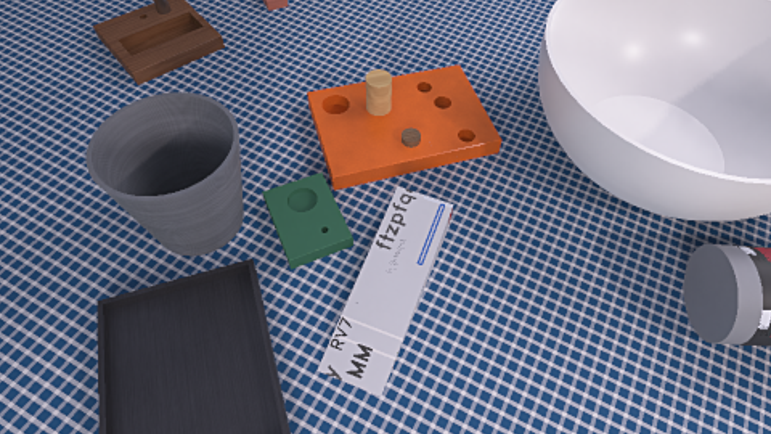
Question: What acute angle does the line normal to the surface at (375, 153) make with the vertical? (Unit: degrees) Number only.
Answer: 0

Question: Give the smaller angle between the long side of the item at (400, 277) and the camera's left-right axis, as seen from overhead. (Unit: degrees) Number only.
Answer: 68

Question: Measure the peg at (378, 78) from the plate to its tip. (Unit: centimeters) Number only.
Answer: 3

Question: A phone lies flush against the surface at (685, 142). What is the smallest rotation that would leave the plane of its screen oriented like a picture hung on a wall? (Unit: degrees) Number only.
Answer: 90

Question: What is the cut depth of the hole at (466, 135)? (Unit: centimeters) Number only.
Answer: 1

